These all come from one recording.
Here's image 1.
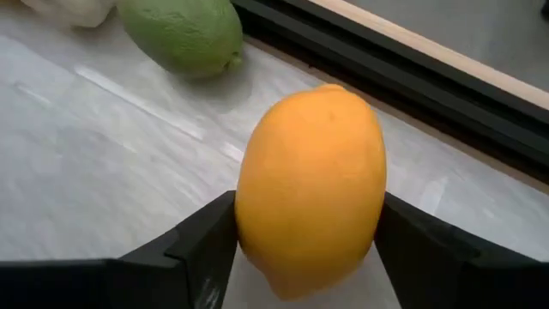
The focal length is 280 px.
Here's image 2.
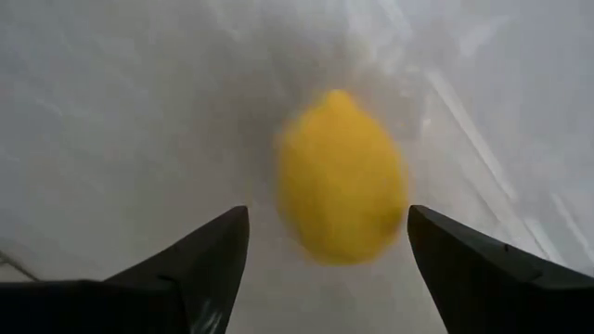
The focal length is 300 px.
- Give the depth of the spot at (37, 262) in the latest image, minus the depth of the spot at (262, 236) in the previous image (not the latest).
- 8.7 cm
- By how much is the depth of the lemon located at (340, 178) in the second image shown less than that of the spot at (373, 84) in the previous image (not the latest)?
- 2.8 cm
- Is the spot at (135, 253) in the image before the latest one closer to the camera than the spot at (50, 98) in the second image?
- yes
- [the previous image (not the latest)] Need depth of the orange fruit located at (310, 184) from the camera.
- 8.2 cm
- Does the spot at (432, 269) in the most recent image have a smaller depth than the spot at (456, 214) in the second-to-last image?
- yes
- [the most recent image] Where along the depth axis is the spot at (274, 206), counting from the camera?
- 15.8 cm
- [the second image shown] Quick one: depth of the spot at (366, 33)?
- 12.6 cm
